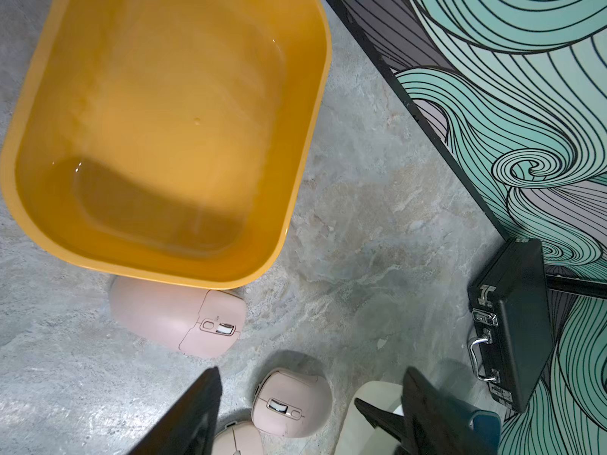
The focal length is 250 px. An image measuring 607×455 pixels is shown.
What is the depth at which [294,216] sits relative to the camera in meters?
0.289

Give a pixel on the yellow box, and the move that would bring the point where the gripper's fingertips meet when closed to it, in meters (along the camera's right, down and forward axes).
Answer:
(292, 186), offset (-0.012, -0.084, 0.121)

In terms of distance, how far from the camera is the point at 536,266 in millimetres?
509

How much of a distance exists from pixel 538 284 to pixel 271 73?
0.641m

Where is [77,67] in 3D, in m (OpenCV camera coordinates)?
(-0.143, -0.095, 0.167)

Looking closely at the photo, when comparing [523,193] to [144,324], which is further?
[523,193]

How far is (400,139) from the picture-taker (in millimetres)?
372

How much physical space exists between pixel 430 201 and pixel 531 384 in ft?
1.541

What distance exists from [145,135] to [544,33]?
0.417 metres

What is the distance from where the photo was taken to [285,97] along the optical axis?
0.264 metres

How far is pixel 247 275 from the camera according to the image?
197 millimetres

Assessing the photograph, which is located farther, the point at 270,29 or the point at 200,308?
the point at 270,29

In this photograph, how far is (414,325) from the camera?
1.349 feet

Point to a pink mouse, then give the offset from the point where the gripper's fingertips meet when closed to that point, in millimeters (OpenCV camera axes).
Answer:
(292, 402), offset (-14, 118, 167)

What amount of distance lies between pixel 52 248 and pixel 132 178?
84mm

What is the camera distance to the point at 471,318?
506 mm

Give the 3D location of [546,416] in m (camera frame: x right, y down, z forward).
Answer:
(0.613, 0.447, 0.614)

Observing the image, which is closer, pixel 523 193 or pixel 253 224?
pixel 253 224

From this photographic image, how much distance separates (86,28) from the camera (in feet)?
0.541
